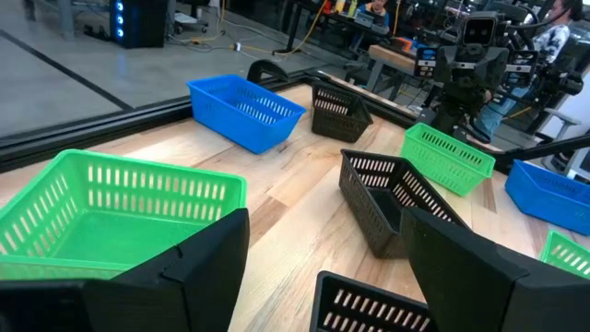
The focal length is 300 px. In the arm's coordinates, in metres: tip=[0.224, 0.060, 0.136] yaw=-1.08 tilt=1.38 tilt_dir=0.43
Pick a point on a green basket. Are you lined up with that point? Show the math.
Green basket: at (107, 207)
Where the gripper would land if it went straight down: below the picture
Error right in the picture ≈ -0.149 m
Error up in the picture ≈ 0.131 m
Picture right, in the arm's axes = (cos(yaw), sin(yaw)) = (cos(-1.08), sin(-1.08)) = (0.471, -0.882)
Picture up, in the arm's axes = (-sin(yaw), cos(yaw)) = (0.882, 0.471)
Move = error right × picture right + error up × picture up = -0.149 × (0.471, -0.882) + 0.131 × (0.882, 0.471) = (0.045, 0.193) m
New position = tip + move = (0.224, 0.060) + (0.045, 0.193) = (0.269, 0.253) m
Distance to move = √(0.045² + 0.193²) = 0.198 m
Lined up (within 0.02 m)? 0.198 ≥ 0.02, so no
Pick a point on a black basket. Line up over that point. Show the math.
Black basket: at (355, 307)
Where the gripper would land if it went straight down: below the picture
Error right in the picture ≈ 0.072 m
Error up in the picture ≈ 0.056 m
Picture right, in the arm's axes = (cos(yaw), sin(yaw)) = (cos(-1.08), sin(-1.08)) = (0.471, -0.882)
Picture up, in the arm's axes = (-sin(yaw), cos(yaw)) = (0.882, 0.471)
Move = error right × picture right + error up × picture up = 0.072 × (0.471, -0.882) + 0.056 × (0.882, 0.471) = (0.083, -0.037) m
New position = tip + move = (0.224, 0.060) + (0.083, -0.037) = (0.307, 0.023) m
Distance to move = √(0.083² + (-0.037)²) = 0.091 m
Lined up to begin with (within 0.02 m)? 0.091 ≥ 0.02, so no
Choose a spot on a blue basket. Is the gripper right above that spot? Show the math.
Blue basket: at (249, 119)
Where the gripper would land if it went straight down: below the picture
Error right in the picture ≈ -0.050 m
Error up in the picture ≈ 0.298 m
Picture right, in the arm's axes = (cos(yaw), sin(yaw)) = (cos(-1.08), sin(-1.08)) = (0.471, -0.882)
Picture up, in the arm's axes = (-sin(yaw), cos(yaw)) = (0.882, 0.471)
Move = error right × picture right + error up × picture up = -0.050 × (0.471, -0.882) + 0.298 × (0.882, 0.471) = (0.239, 0.184) m
New position = tip + move = (0.224, 0.060) + (0.239, 0.184) = (0.463, 0.244) m
Distance to move = √(0.239² + 0.184²) = 0.302 m
Lined up (within 0.02 m)? 0.302 ≥ 0.02, so no
